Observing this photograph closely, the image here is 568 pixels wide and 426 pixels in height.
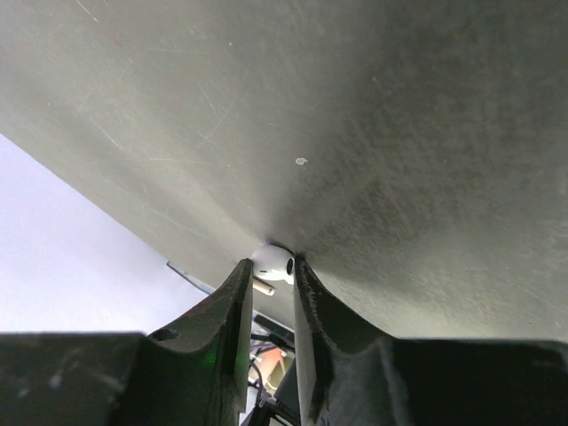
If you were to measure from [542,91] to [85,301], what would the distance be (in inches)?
22.09

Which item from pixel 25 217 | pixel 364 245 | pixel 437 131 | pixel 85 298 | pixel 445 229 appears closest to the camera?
pixel 437 131

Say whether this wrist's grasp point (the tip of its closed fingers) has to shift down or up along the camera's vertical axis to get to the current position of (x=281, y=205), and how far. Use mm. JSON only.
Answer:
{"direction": "up", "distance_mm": 23}

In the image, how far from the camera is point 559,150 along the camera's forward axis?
1.73 inches

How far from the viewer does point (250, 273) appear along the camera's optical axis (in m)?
0.12

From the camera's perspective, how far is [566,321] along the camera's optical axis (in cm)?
7.6

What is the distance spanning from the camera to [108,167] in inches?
7.97

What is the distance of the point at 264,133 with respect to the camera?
7.9 cm

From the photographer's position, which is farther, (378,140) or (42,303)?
(42,303)

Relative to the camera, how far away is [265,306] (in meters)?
0.35

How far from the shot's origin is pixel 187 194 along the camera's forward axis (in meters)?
0.16

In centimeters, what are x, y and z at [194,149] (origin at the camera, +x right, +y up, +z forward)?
(-2.8, 2.1, 10.9)

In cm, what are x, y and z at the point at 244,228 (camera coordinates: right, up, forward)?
(-1.7, -0.6, 15.5)

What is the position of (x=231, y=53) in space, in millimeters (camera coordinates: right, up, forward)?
(-9, 29, 62)

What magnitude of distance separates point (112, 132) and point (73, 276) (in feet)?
1.34

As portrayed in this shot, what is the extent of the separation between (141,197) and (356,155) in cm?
18.9

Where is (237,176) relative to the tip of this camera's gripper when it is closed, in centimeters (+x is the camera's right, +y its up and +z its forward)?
(-1.1, 3.3, -4.0)

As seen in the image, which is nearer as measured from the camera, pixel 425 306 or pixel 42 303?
pixel 425 306

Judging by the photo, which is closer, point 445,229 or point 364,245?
point 445,229

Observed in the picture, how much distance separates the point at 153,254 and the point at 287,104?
0.53 metres

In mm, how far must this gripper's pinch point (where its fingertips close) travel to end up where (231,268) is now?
127

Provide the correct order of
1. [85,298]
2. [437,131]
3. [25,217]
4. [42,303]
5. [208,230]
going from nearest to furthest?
[437,131] → [208,230] → [25,217] → [42,303] → [85,298]

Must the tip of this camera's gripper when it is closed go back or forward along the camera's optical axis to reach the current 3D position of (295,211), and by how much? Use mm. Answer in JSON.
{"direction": "back", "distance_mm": 42}

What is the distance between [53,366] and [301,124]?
5.5 centimetres

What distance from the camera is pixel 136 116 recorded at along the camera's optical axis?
0.369 feet

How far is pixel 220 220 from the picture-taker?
165mm
